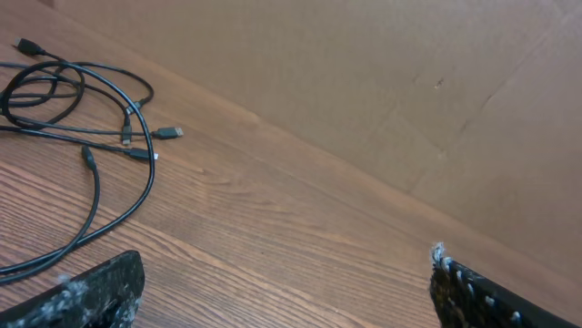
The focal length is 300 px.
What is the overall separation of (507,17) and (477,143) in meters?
0.229

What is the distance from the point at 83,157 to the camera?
31.3 cm

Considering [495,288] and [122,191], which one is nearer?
[495,288]

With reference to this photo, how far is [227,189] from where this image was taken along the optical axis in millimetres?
382

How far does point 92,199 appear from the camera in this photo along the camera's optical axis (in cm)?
27.9

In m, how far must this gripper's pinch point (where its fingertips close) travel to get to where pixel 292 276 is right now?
0.239

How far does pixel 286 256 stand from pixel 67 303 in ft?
0.941

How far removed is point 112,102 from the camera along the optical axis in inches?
16.36

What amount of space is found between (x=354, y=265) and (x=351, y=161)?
0.303 meters

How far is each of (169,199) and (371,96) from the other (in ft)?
1.383

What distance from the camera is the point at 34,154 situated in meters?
0.288

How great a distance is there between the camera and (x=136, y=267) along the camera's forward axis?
91 millimetres

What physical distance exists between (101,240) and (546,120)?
2.424 feet

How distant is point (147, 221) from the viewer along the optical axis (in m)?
0.287

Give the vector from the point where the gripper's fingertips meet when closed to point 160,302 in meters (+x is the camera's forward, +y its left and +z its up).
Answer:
(0.138, 0.104, -0.076)

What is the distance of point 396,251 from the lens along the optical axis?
1.482ft

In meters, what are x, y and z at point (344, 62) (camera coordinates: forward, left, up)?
(0.555, -0.098, 0.192)

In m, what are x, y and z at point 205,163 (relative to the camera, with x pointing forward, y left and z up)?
(0.405, 0.118, 0.002)

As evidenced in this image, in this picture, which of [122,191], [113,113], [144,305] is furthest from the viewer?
[113,113]

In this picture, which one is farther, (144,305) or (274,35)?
(274,35)

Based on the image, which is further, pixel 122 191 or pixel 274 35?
pixel 274 35

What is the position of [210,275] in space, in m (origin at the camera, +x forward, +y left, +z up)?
(0.273, 0.076, -0.103)

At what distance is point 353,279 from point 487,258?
0.391 metres

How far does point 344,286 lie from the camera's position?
34.0 centimetres

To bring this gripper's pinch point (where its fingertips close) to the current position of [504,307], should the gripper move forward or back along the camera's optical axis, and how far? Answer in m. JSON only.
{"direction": "back", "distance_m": 0.030}

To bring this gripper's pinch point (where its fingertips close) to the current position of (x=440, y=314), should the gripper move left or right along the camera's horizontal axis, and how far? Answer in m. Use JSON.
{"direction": "right", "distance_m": 0.047}

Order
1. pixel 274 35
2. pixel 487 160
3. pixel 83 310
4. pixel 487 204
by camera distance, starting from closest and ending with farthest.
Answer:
pixel 83 310 < pixel 274 35 < pixel 487 160 < pixel 487 204
